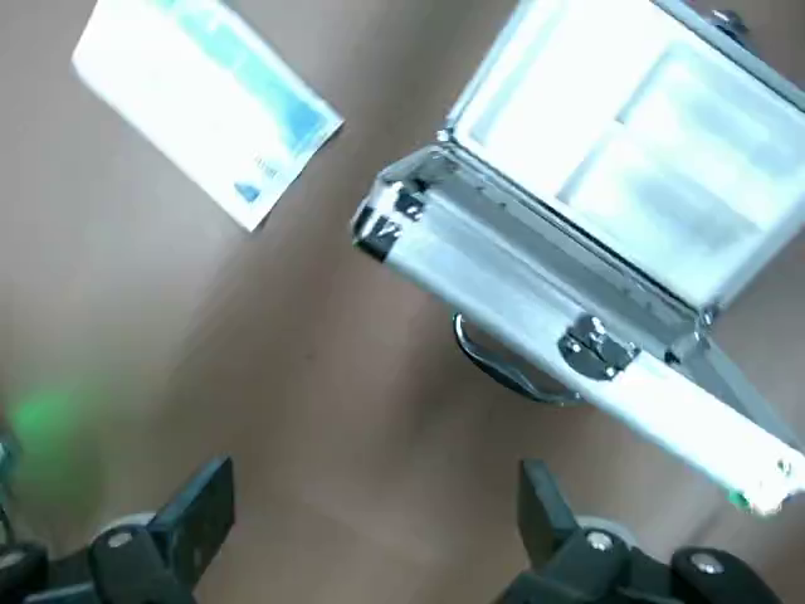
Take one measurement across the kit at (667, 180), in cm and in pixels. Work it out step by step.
Physical size: about 35.1 cm
Edges: (553, 402), (745, 32)
Apparent size = sqrt((745 - 553)^2 + (402 - 32)^2) = 417 px
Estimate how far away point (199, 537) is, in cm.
11.8
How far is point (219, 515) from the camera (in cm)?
13.2
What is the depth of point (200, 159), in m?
0.48
